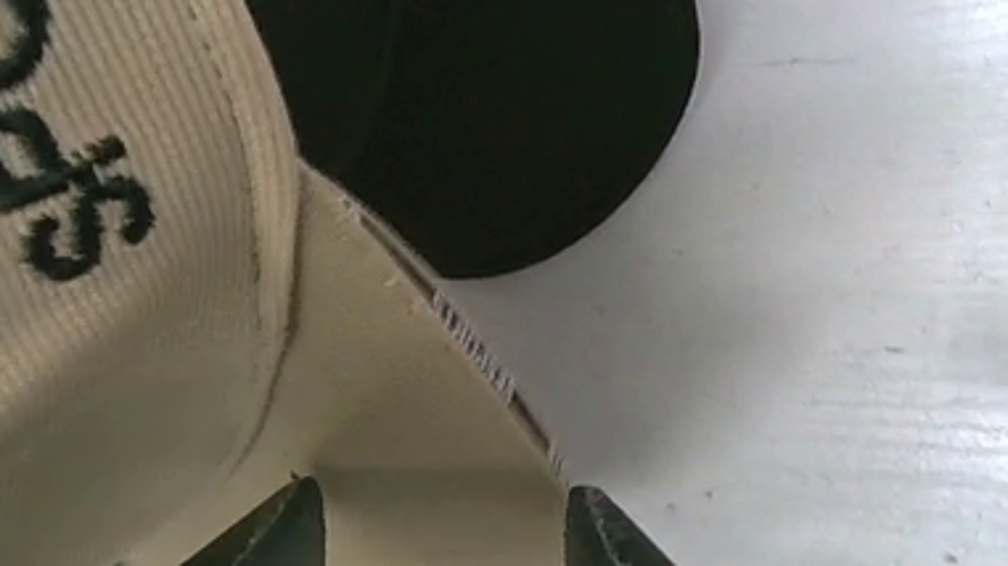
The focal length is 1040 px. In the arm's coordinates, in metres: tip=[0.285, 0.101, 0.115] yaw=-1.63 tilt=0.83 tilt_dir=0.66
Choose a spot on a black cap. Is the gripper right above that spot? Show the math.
Black cap: at (541, 70)
Spot straight below the gripper: (464, 499)
Error right in the image ≈ -0.034 m (measured parallel to the ground, though from here the point appears right of the landing spot)
Error up in the image ≈ 0.061 m
Image right, in the arm's axes = (cos(yaw), sin(yaw)) = (cos(-1.63), sin(-1.63)) = (-0.059, -0.998)
Image up, in the arm's axes = (-sin(yaw), cos(yaw)) = (0.998, -0.059)
Move = error right × image right + error up × image up = -0.034 × (-0.059, -0.998) + 0.061 × (0.998, -0.059) = (0.063, 0.030) m
Target = tip + move = (0.285, 0.101) + (0.063, 0.030) = (0.348, 0.131) m
Length of the move = √(0.063² + 0.030²) = 0.070 m
Lined up (within 0.02 m)? 0.070 ≥ 0.02, so no
